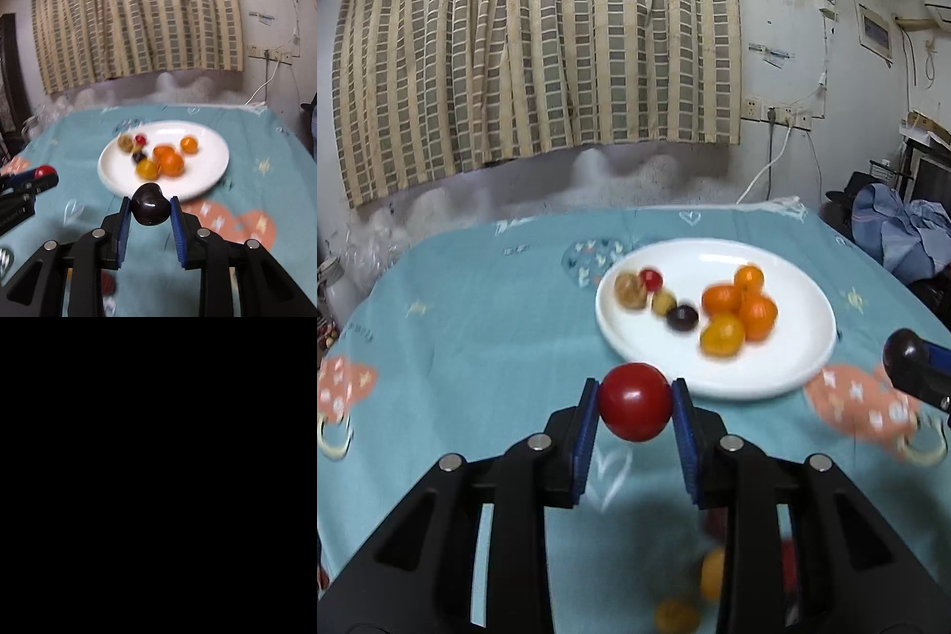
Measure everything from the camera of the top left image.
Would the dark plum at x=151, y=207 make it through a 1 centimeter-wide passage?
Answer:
no
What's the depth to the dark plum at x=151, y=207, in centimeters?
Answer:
Its depth is about 11.6 centimeters.
